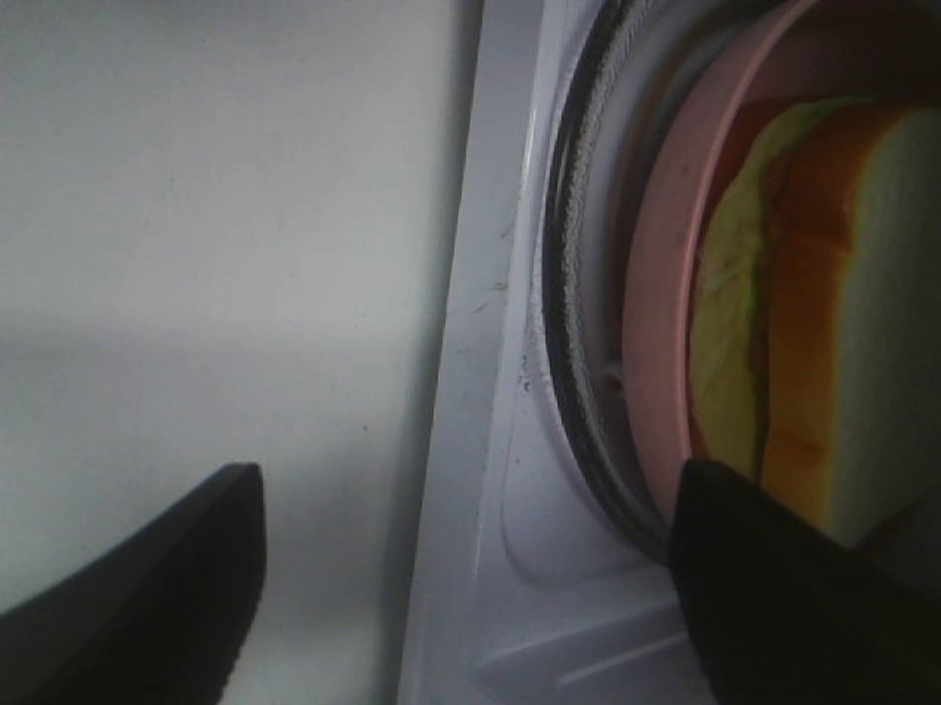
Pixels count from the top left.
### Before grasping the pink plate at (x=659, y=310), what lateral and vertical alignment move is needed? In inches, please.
2.0 inches to the right, 0.3 inches up

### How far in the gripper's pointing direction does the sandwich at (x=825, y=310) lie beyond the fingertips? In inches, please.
3.5 inches

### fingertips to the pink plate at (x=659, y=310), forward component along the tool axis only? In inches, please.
3.0 inches

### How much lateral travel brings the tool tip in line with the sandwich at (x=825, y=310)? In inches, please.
3.9 inches to the right

